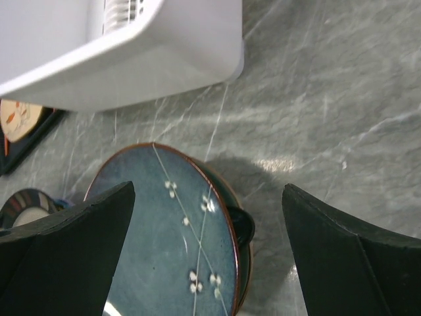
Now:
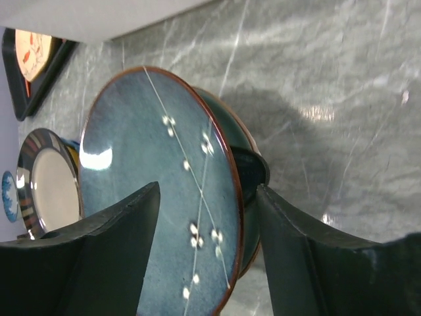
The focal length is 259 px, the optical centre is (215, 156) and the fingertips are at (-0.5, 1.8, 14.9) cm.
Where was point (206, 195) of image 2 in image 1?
[205, 245]
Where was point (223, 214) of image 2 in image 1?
[221, 260]
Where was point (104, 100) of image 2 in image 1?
[111, 167]
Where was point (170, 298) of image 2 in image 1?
out of view
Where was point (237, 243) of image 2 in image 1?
[234, 283]
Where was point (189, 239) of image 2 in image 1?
[189, 286]
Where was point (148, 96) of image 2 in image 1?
[153, 165]
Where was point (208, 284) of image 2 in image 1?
out of view
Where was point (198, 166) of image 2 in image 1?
[197, 222]
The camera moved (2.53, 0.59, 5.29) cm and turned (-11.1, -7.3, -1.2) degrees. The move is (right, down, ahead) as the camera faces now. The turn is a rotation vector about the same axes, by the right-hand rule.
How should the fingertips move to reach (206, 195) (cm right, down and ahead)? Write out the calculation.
Match in image 1: (205, 245)
Lens distortion: small
Without the rotation = (205, 245) rotated by (11.1, 7.3, 1.2) degrees = (237, 192)
Disparity in x = 237 - 206 = 31 px
Pixels from centre = 237 - 215 = 22 px
Depth = (focal length * move right - pixels from centre * move ahead) / disparity = (259 * 2.53 - 22 * 5.29) / 31 = (655.27 - 116.38) / 31 = 538.89 / 31 = 17.4 cm
Right of the camera = (x - centre x) * depth / focal length = (206 - 215) * 17.4 / 259 = -0.6 cm
Down from the camera = (y - centre y) * depth / focal length = (195 - 156) * 17.4 / 259 = 2.6 cm
Offset = (right, down, depth) - fingertips = (-0.6, 2.6, 17.4) - (-0.5, 1.8, 14.9) = (-0.1, 0.8, 2.5) cm
Between the fingers? no
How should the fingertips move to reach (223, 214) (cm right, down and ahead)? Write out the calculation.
Match in image 1: (221, 260)
Lens distortion: small
Without the rotation = (221, 260) rotated by (11.1, 7.3, 1.2) degrees = (252, 206)
Disparity in x = 252 - 223 = 29 px
Pixels from centre = 252 - 215 = 37 px
Depth = (focal length * move right - pixels from centre * move ahead) / disparity = (259 * 2.53 - 37 * 5.29) / 29 = (655.27 - 195.73) / 29 = 459.54 / 29 = 15.8 cm
Right of the camera = (x - centre x) * depth / focal length = (223 - 215) * 15.8 / 259 = 0.5 cm
Down from the camera = (y - centre y) * depth / focal length = (214 - 156) * 15.8 / 259 = 3.5 cm
Offset = (right, down, depth) - fingertips = (0.5, 3.5, 15.8) - (-0.5, 1.8, 14.9) = (1.0, 1.7, 0.9) cm
Between the fingers? maybe
